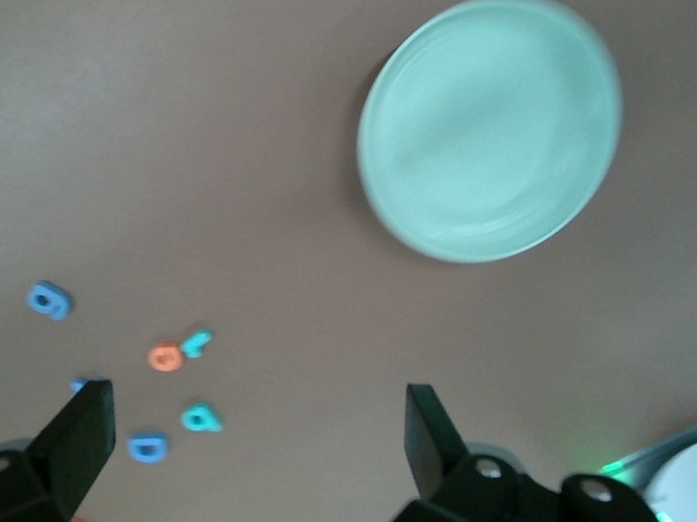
Compute the x-y correction (gripper frame, no approach) needed to point the gripper at the green plate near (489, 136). Use cm. Round it. Answer: 17 right, 9 up
The green plate — how far ahead of the fingertips along the approach axis? Use cm. Round it. Just the number. Answer: 25
